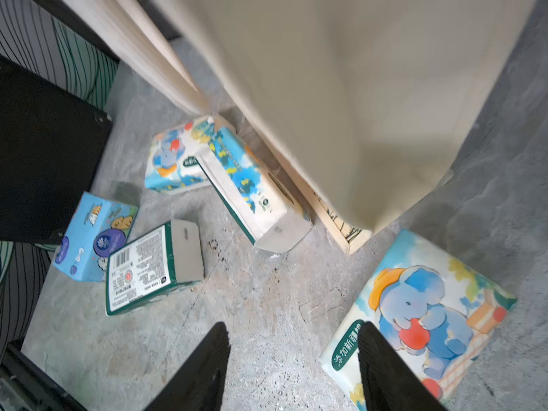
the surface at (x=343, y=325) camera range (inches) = 8
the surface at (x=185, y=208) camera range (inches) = 16
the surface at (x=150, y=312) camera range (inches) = 15
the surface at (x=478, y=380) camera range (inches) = 8
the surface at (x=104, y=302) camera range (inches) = 17
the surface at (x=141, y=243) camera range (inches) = 13
